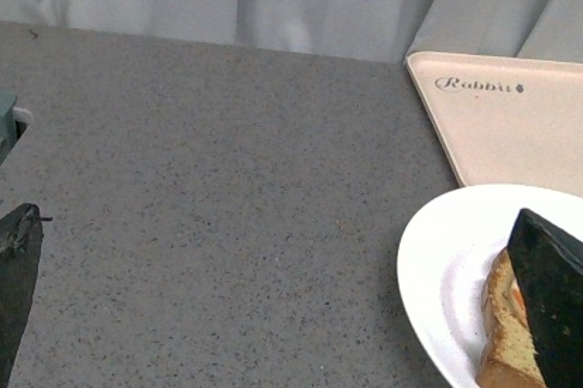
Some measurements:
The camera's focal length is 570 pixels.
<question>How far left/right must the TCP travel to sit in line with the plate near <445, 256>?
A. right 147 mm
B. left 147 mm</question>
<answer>A</answer>
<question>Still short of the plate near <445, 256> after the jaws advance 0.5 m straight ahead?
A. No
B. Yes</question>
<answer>A</answer>
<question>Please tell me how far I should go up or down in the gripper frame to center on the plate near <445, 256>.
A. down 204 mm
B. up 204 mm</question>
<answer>A</answer>
